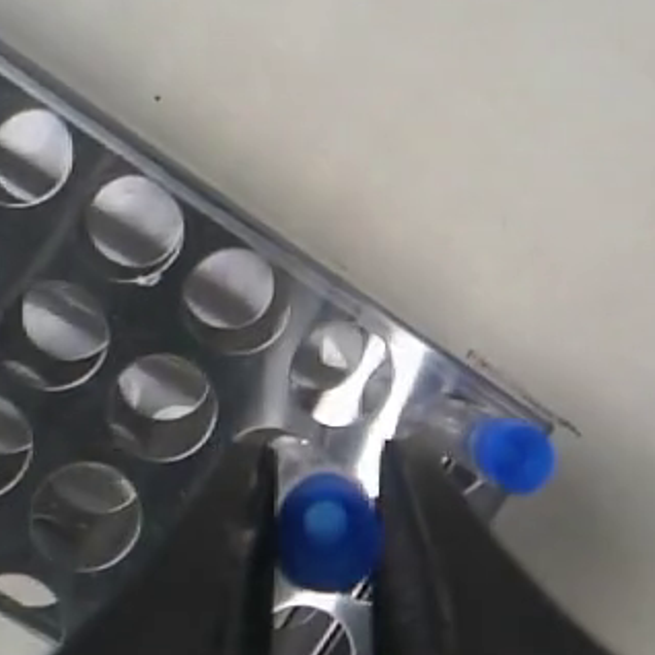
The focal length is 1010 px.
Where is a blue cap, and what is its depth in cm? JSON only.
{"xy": [328, 524], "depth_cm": 11.5}
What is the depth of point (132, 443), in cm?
20.6
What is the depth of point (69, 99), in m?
0.199
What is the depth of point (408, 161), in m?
0.297
